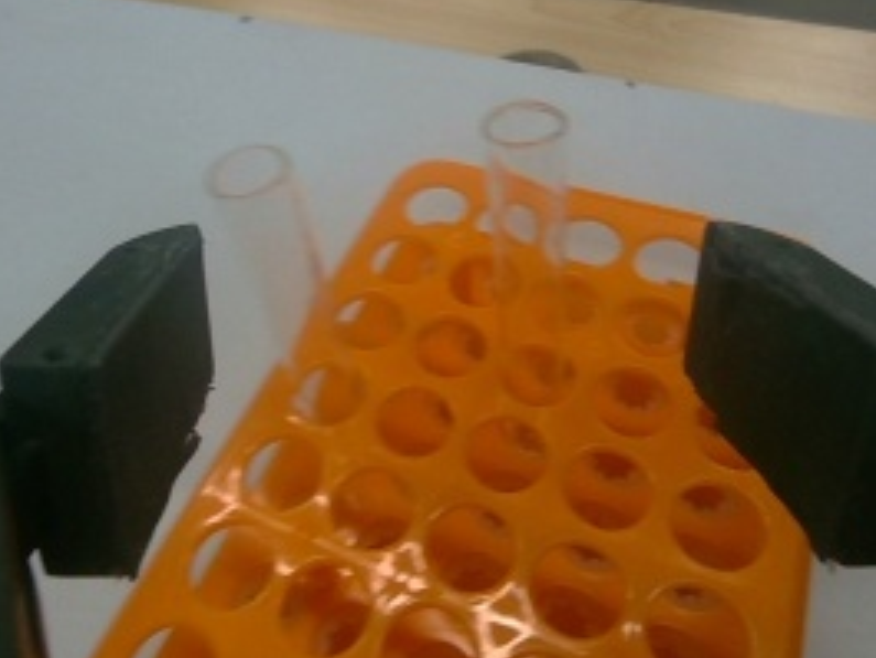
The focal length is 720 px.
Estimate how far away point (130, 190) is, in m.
0.304
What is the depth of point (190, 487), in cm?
21.4
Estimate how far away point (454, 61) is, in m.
0.342
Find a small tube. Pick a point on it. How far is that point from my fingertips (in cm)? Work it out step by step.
Where the fingertips would meet: pixel (455, 319), depth ≈ 11.2 cm
Small tube: pixel (252, 183), depth ≈ 12.7 cm
Forward = object depth − fingertip depth = 12.7 − 11.2 = 1.5 cm
Right of the fingertips ≈ -3.5 cm
Down from the fingertips ≈ -2.3 cm
Total distance = √(forward² + right² + down²) = √(1.5² + (-3.5)² + (-2.3)²) = 4.4 cm
